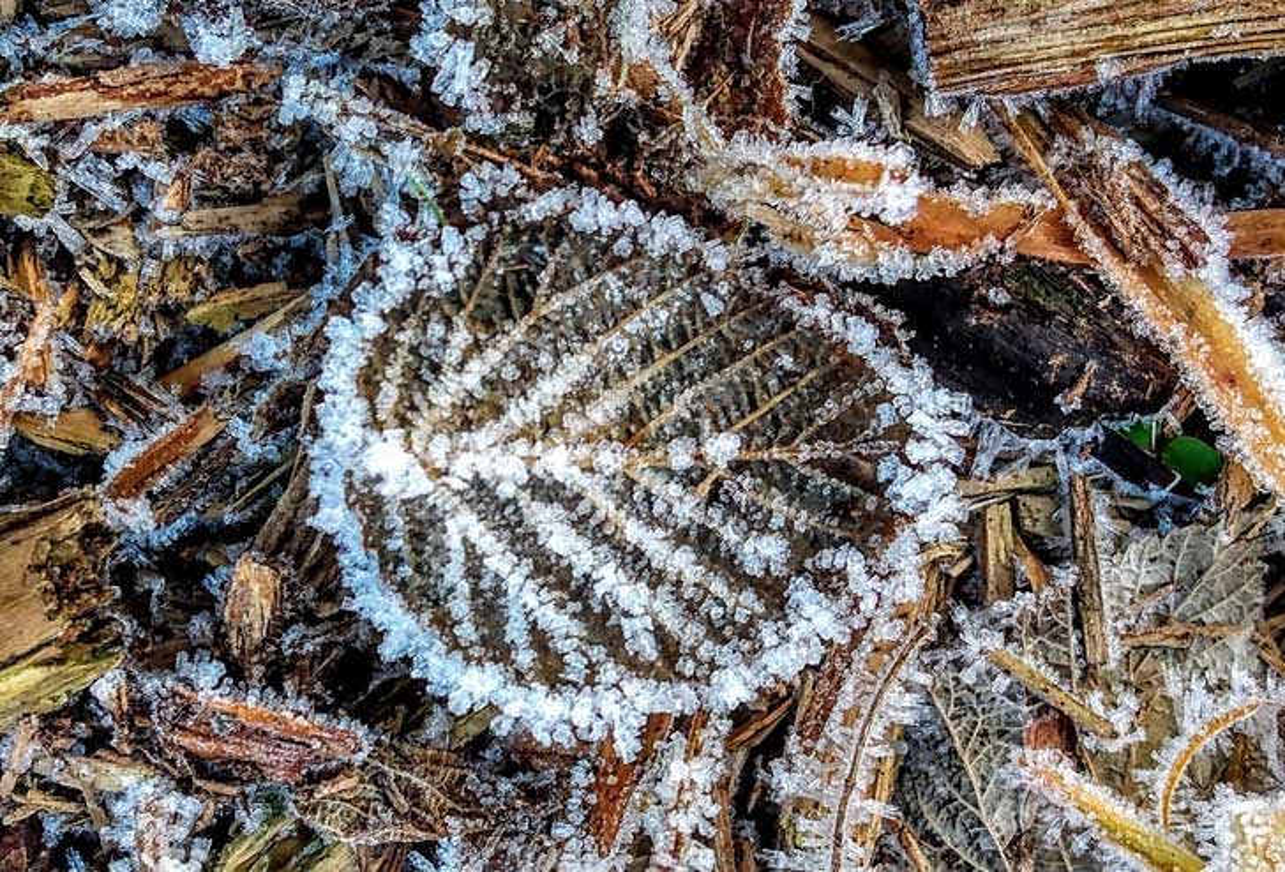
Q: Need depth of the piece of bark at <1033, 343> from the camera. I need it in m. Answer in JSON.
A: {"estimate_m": 0.161}
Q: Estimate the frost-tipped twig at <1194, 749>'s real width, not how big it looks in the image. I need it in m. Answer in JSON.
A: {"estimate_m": 0.002}
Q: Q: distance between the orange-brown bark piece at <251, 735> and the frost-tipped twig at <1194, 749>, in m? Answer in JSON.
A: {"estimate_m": 0.088}
